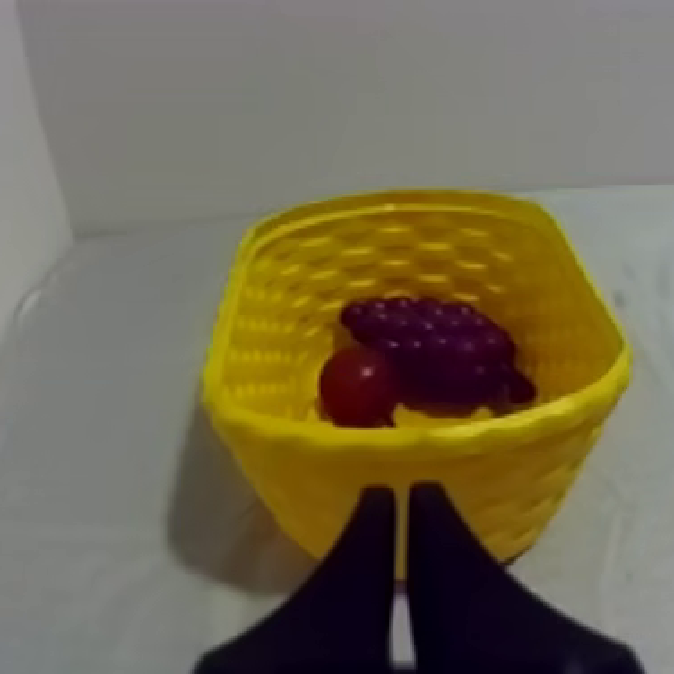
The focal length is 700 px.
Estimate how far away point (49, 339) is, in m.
0.538
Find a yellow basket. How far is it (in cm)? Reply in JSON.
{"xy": [321, 470], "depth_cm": 25.9}
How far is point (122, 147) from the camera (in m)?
0.640
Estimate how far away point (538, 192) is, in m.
0.666
